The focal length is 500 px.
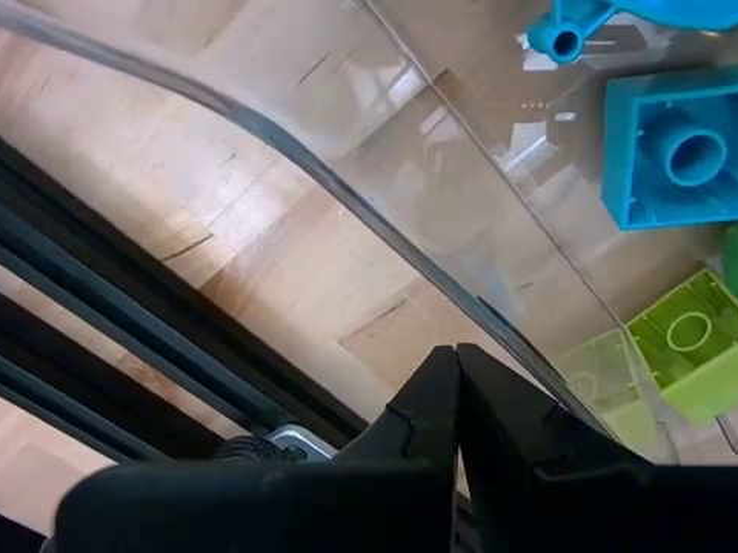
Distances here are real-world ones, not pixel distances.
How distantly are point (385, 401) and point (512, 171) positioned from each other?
0.326ft

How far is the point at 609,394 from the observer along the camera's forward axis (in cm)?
17.6

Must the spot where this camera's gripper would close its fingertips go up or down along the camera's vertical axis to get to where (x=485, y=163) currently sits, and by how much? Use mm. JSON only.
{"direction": "up", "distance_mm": 51}

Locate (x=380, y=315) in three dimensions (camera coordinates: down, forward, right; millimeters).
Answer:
(13, 167, 4)

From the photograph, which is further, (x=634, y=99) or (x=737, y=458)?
(x=737, y=458)

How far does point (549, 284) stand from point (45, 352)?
181 mm

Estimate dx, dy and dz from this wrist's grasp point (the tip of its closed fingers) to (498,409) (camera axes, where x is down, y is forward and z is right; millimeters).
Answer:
(0, -36, -1)

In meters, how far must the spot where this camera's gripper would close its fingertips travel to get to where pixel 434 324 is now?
0.06

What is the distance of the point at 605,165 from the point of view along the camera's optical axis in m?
0.13

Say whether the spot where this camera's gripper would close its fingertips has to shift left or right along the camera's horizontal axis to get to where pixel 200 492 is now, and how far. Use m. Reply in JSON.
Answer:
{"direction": "left", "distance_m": 0.032}

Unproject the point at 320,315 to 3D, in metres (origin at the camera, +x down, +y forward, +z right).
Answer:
(0.013, 0.169, -0.016)

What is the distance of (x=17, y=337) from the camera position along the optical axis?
0.19 meters

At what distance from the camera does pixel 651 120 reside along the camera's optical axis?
0.381ft

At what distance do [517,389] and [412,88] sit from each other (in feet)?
0.27

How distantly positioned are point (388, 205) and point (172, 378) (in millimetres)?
105

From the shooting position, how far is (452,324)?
0.545ft

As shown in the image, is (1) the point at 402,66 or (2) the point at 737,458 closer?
(1) the point at 402,66

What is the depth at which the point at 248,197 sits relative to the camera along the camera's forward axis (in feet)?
0.49

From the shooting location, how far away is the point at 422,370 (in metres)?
0.09

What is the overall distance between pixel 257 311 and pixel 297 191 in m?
0.05

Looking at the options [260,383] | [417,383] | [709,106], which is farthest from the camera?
[260,383]

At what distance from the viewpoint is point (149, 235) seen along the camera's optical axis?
159 millimetres

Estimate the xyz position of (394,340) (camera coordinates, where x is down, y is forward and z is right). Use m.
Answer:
(0.022, 0.172, 0.009)

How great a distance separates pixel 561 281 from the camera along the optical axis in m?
0.15

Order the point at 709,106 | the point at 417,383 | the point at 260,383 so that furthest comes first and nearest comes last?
the point at 260,383, the point at 709,106, the point at 417,383

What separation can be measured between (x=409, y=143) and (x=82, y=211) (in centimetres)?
10.0

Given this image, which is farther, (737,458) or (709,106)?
(737,458)
